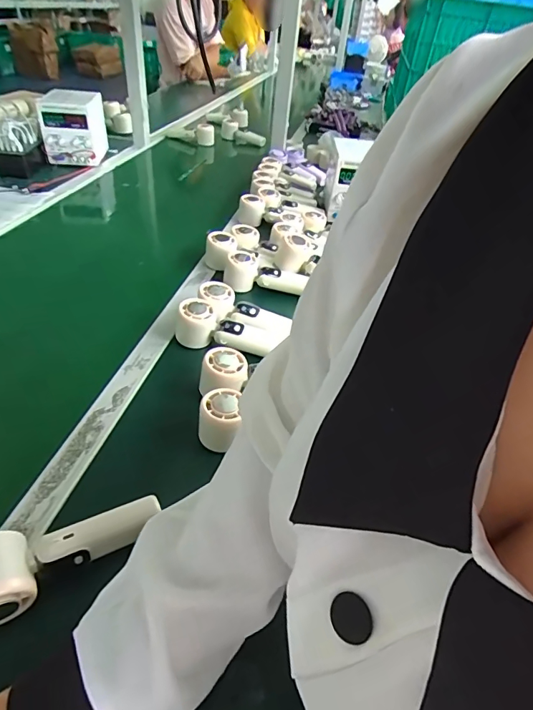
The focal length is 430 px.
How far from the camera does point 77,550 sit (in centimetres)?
36.3

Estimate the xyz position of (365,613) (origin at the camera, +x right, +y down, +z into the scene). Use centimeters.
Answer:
(4.1, 10.8, 17.7)

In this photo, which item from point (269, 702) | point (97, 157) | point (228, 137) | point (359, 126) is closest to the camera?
point (269, 702)

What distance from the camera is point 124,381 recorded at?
22.52 inches

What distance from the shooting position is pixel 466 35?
1043 millimetres

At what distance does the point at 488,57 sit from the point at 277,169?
1.064 meters

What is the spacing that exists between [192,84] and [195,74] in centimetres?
7.6

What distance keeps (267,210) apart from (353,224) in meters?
0.824

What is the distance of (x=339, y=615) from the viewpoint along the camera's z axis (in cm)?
18.2

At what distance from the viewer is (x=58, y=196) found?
3.353 ft

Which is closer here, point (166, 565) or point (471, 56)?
point (471, 56)

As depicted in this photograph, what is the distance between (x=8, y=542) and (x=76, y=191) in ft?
3.161

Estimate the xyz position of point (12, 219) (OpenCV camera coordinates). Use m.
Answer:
(-0.532, -0.284, 0.893)

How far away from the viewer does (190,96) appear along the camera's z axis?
2.294 metres

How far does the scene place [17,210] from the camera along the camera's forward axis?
3.027 ft

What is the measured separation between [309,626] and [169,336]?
52.3 centimetres

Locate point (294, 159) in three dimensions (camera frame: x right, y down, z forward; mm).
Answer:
(83, -574, 1249)

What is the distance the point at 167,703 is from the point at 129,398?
1.182 feet

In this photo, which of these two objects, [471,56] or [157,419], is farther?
[157,419]

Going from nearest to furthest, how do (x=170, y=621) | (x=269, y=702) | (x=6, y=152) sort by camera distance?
(x=170, y=621)
(x=269, y=702)
(x=6, y=152)

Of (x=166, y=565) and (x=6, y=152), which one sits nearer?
(x=166, y=565)

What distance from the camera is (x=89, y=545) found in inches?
14.52

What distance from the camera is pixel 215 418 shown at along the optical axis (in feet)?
1.552
